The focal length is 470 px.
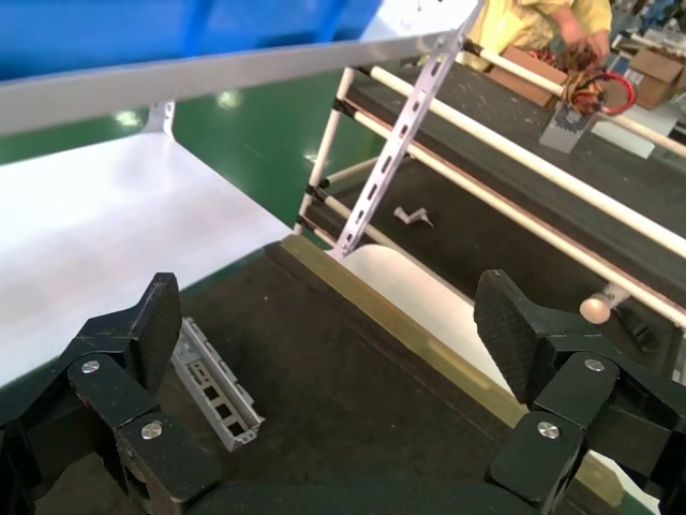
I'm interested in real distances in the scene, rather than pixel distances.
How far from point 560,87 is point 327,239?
852mm

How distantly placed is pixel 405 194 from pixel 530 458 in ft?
5.089

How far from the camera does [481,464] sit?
0.440 meters

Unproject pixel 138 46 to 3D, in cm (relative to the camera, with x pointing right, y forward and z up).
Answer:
(-10.0, 21.9, 10.3)

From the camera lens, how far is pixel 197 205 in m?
0.782

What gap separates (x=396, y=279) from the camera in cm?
67.8

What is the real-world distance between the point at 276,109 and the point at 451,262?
138.6cm

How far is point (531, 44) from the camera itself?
5.402ft

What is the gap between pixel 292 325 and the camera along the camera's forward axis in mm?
493

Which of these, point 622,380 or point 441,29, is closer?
point 622,380

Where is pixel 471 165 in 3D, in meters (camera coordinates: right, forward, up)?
(0.279, 1.058, 0.202)

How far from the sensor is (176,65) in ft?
0.779

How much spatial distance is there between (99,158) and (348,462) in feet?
2.219

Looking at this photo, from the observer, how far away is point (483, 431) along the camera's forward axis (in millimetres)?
468

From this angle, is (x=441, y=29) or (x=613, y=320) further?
(x=613, y=320)

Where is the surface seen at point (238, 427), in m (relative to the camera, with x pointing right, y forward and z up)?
(-0.089, 0.385, -0.144)

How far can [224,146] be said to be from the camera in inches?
79.29

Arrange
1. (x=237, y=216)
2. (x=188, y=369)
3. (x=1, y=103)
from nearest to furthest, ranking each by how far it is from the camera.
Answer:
(x=1, y=103)
(x=188, y=369)
(x=237, y=216)

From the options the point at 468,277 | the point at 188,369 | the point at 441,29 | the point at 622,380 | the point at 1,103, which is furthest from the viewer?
the point at 468,277

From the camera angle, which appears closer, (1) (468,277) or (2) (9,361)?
(2) (9,361)

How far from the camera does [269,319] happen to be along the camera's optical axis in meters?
0.489

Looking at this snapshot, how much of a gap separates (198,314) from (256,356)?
76mm

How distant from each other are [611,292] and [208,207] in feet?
3.978
